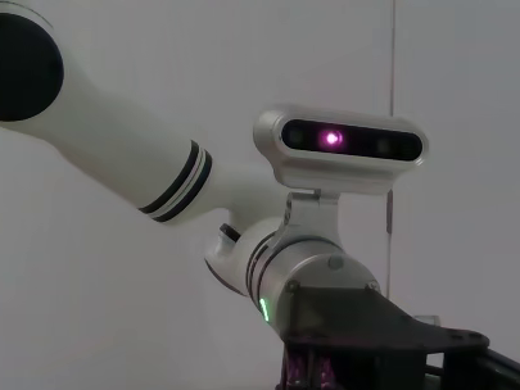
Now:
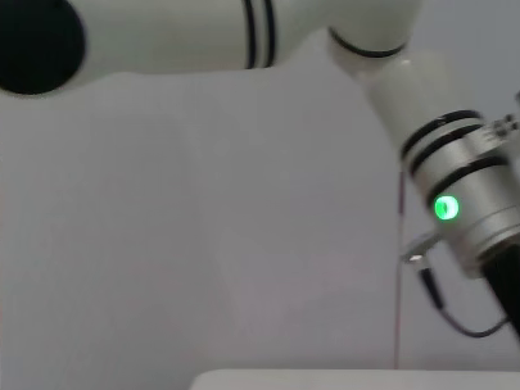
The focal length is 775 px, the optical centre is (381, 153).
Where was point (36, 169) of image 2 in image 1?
[15, 196]
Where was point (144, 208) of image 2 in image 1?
[126, 233]
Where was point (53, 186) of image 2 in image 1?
[33, 212]
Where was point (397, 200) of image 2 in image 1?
[383, 220]
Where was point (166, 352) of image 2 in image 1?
[150, 379]
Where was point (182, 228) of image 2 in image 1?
[166, 253]
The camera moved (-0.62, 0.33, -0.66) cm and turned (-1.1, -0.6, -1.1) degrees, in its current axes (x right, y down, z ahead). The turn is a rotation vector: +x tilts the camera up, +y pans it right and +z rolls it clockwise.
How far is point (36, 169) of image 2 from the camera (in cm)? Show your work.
Match in image 1: (15, 196)
Lens distortion: too large to triangulate
Depth ≈ 69.7 cm
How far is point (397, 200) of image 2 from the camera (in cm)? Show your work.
Match in image 1: (383, 220)
Lens distortion: small
Without the rotation = (383, 220) rotated by (1.1, 0.6, 1.1) degrees = (390, 205)
Disparity in x = 390 − 397 = -7 px, too small to triangulate
Depth ≈ 74.2 cm
